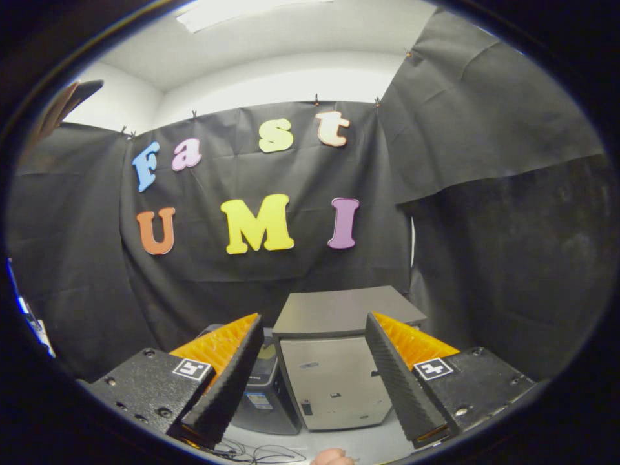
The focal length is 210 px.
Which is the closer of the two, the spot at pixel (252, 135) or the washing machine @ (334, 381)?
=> the washing machine @ (334, 381)
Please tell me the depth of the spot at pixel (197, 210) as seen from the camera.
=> 40.7 inches
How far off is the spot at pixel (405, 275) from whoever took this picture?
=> 39.5 inches
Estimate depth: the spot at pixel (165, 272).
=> 41.0 inches
